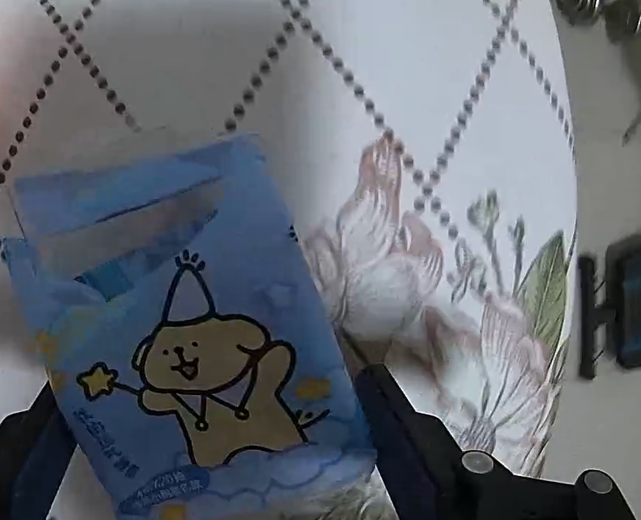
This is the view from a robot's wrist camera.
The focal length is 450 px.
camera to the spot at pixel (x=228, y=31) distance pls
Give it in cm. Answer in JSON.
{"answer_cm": 10.3}
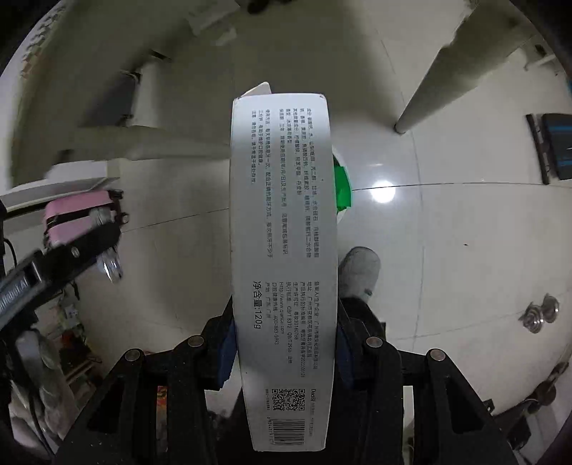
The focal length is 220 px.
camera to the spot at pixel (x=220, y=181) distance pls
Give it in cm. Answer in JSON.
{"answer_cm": 76.4}
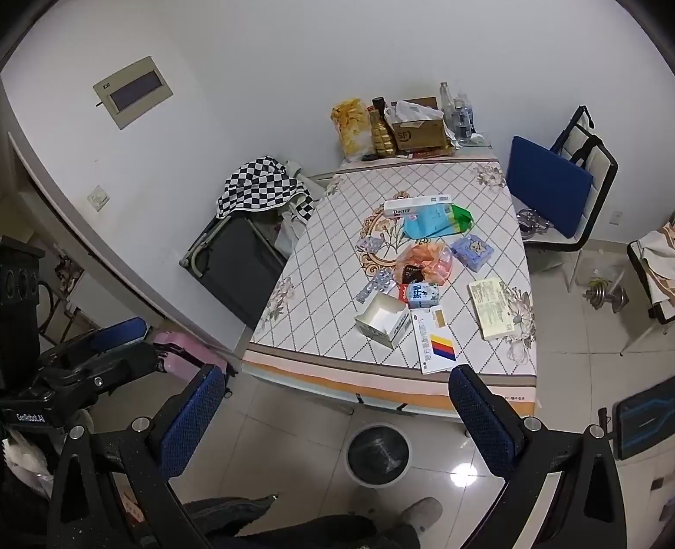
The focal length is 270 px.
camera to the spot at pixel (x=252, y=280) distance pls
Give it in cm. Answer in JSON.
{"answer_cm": 145.4}
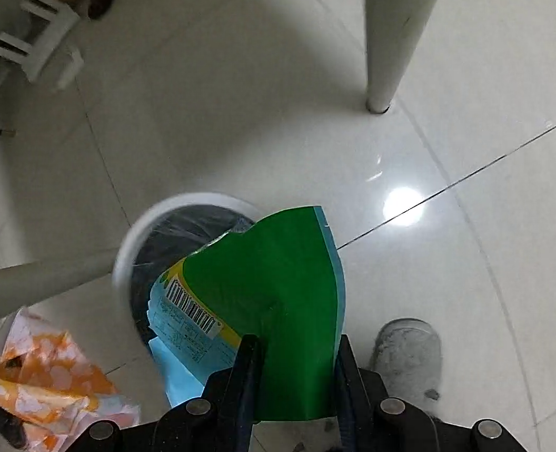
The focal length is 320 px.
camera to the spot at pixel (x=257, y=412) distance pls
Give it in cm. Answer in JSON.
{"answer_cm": 10.0}
